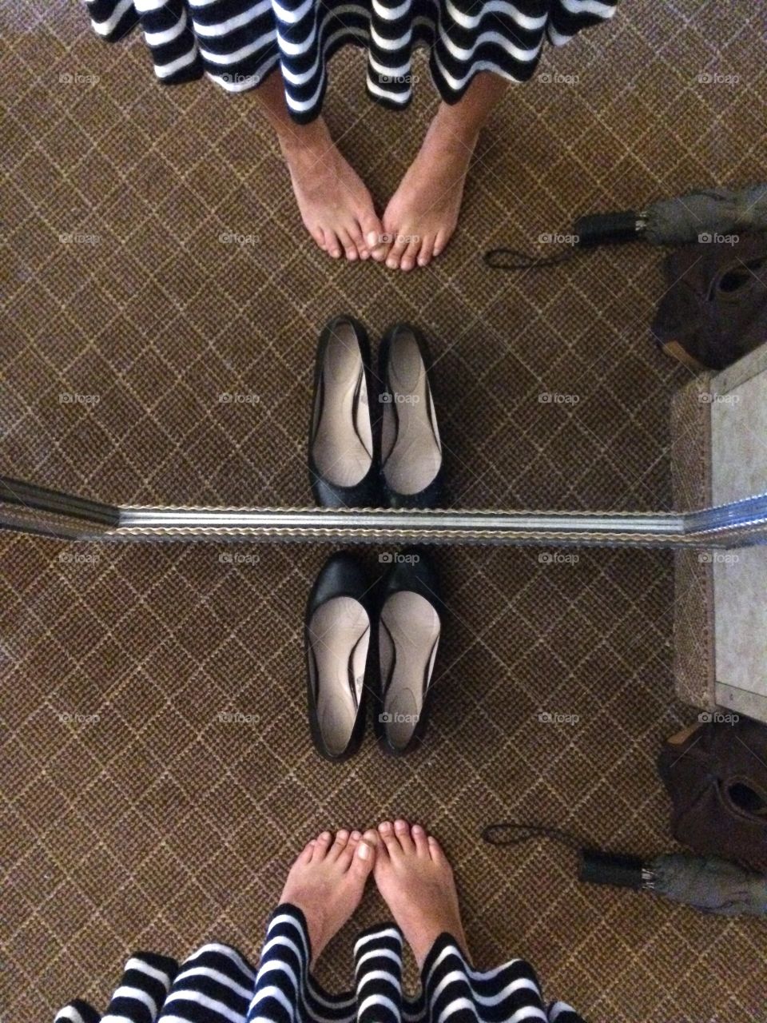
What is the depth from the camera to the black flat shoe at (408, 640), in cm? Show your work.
Opposite edges: (410, 551), (407, 751)
Physical span across the line of sight ≈ 28.7 cm
Apparent span = sqrt((410 - 407)^2 + (751 - 551)^2) = 200 px
Focal length ≈ 750 px
Distance = focal length * physical span / apparent span = 750 * 28.7 / 200 = 107.6 cm
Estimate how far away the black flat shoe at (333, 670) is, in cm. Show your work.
Opposite edges: (337, 552), (337, 761)
Physical span across the line of sight ≈ 29.9 cm
Apparent span = 761 - 552 = 209 px
Distance = focal length * physical span / apparent span = 750 * 29.9 / 209 = 107.3 cm
